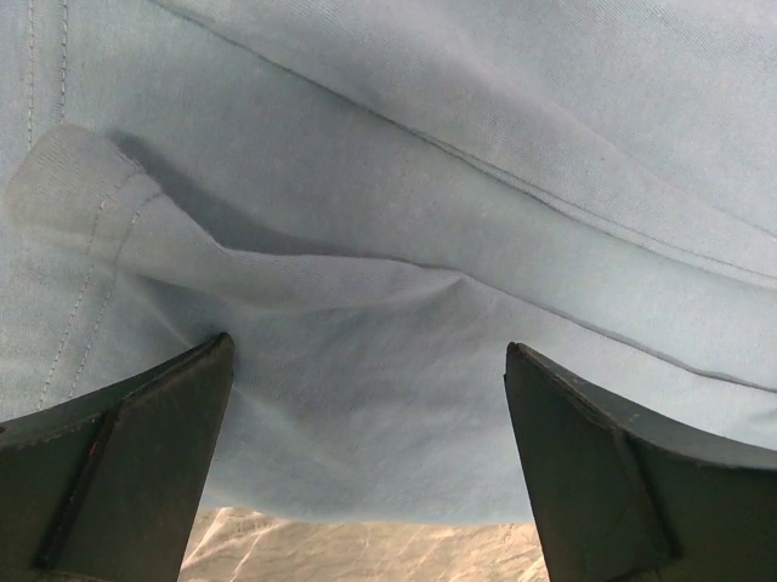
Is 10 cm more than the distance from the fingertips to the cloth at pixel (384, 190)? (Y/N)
Y
